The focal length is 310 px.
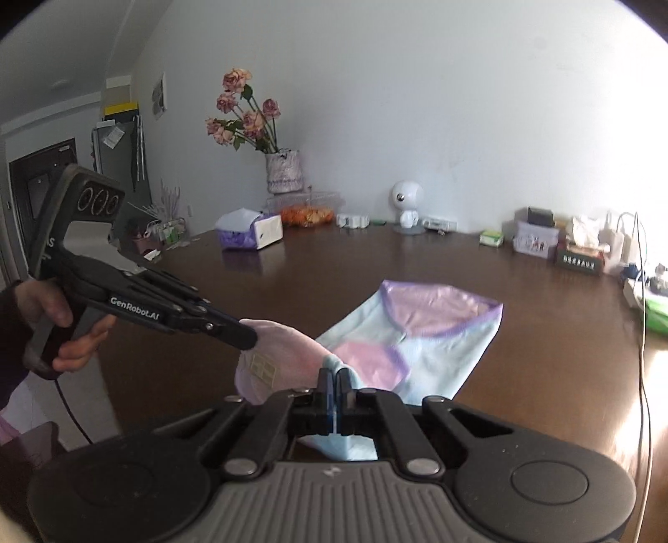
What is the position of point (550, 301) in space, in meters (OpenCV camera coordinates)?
(0.326, -0.003, 0.381)

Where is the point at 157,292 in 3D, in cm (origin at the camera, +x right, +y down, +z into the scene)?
(-10.7, -0.7, 17.0)

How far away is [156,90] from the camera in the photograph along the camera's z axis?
1.829 meters

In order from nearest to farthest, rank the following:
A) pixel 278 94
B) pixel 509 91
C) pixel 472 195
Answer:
pixel 509 91
pixel 472 195
pixel 278 94

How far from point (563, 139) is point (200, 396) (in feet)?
2.624

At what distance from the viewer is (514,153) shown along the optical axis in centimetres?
56.6

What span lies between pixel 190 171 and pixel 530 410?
7.187ft

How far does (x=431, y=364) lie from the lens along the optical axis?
0.292 meters

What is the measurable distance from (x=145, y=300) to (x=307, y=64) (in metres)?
1.065

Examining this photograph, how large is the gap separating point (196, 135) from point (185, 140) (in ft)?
0.702

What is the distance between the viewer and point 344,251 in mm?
655

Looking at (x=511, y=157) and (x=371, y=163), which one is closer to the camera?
(x=511, y=157)

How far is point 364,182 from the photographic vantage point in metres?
0.901

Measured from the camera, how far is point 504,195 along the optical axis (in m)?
0.627

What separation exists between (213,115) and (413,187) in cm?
132.5

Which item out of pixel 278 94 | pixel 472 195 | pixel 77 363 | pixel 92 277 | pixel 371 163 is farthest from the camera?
pixel 278 94

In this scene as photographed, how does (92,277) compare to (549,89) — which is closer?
(92,277)

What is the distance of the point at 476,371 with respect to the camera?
11.03 inches

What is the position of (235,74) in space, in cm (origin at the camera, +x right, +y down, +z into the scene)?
(-27.8, -65.8, 68.3)

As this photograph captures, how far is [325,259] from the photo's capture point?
2.036 ft

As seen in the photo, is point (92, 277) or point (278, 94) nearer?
point (92, 277)

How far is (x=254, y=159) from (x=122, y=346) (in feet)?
3.809

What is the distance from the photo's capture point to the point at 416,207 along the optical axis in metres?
0.730
